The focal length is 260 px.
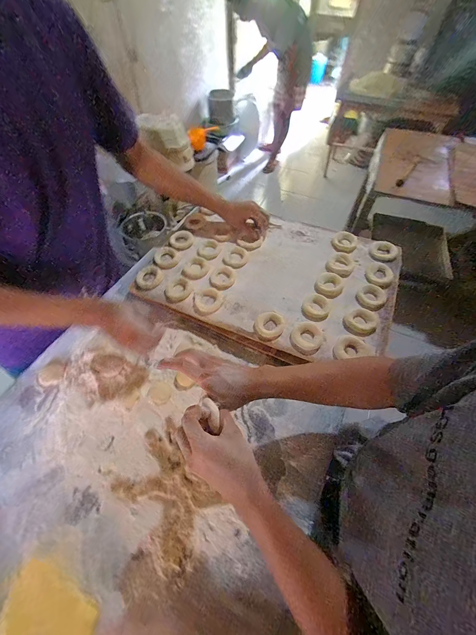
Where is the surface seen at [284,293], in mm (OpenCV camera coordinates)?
(113, -59, 647)

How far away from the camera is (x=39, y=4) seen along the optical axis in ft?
1.49

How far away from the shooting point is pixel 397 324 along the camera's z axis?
578mm

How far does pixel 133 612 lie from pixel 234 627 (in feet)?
0.48

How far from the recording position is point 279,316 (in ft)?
1.97

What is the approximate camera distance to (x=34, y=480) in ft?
1.55

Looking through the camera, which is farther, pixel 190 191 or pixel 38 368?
pixel 190 191

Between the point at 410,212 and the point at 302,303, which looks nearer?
the point at 302,303

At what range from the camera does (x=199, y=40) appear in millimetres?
2003

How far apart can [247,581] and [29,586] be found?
32.2 cm

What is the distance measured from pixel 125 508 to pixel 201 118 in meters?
2.86

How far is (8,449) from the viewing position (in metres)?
0.50

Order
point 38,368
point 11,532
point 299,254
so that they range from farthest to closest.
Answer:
point 299,254 > point 38,368 > point 11,532

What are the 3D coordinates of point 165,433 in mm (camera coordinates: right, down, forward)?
(-139, 221, 504)

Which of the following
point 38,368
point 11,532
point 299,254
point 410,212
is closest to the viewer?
point 11,532

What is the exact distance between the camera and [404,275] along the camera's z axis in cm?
66.8

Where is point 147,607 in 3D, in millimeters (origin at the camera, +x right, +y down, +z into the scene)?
(-131, 418, 382)

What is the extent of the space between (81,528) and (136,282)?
49.3 cm

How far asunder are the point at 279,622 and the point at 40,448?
1.582ft

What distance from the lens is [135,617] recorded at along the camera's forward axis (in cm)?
37.6

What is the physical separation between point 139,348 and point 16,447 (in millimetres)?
286

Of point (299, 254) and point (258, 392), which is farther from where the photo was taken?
point (299, 254)

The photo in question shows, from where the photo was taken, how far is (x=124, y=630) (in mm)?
370
